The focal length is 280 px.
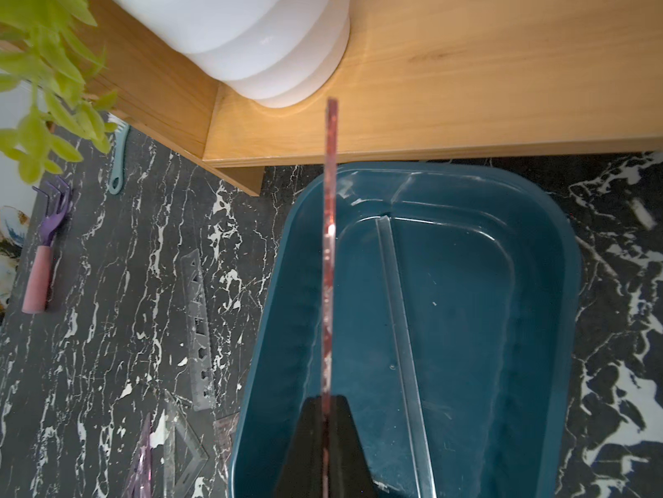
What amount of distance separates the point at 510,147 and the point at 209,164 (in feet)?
0.71

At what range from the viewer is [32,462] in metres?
0.39

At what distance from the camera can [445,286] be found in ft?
0.68

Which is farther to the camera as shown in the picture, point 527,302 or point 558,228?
point 527,302

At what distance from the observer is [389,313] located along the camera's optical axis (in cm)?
22.1

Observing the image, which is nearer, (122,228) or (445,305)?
(445,305)

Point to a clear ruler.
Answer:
[395, 302]

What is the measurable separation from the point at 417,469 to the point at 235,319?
0.654 ft

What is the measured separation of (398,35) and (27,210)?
796 millimetres

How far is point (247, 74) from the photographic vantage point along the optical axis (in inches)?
6.37

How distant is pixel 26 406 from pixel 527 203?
688 mm

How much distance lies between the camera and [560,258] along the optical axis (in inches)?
5.31

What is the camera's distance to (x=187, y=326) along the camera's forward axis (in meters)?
0.31

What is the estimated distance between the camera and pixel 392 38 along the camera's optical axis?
0.18 meters

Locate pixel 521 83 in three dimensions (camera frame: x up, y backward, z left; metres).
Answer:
(0.079, -0.147, -0.098)

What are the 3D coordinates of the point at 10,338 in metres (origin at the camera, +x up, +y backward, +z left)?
(-0.149, -0.477, 0.571)

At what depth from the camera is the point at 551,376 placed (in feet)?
0.41

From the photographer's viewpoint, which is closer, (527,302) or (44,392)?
(527,302)
